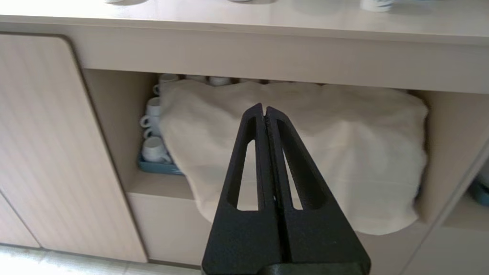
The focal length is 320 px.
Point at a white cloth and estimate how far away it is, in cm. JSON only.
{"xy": [359, 123], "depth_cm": 77.2}
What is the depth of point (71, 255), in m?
1.149
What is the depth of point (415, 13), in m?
0.578
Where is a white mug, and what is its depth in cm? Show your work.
Location: (154, 154)
Edge pixels: (147, 139), (159, 162)
Span in pixels = sqrt((159 - 147)^2 + (162 - 139)^2) = 26 px
True span: about 7.7 cm
Distance from the camera = focal length * true span / span in pixels = 320 * 7.7 / 26 = 94.8 cm
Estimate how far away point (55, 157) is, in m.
0.807
